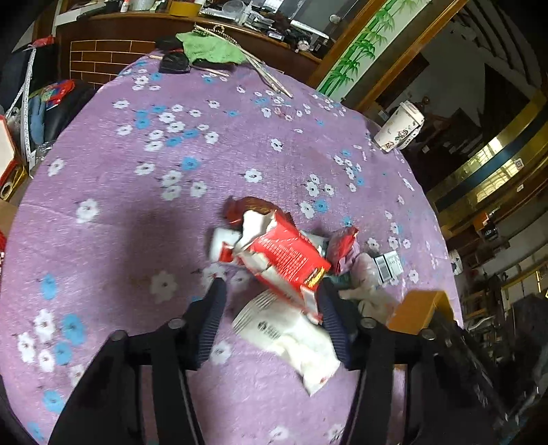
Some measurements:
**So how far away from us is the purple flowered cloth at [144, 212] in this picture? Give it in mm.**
172 mm

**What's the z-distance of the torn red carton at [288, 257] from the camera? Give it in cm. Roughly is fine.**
15 cm

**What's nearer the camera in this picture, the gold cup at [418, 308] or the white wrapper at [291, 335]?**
the gold cup

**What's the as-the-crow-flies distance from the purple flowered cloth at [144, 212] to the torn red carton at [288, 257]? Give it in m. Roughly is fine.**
0.14 m

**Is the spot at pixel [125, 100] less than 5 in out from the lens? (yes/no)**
no

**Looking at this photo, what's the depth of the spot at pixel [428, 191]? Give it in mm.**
1698 mm

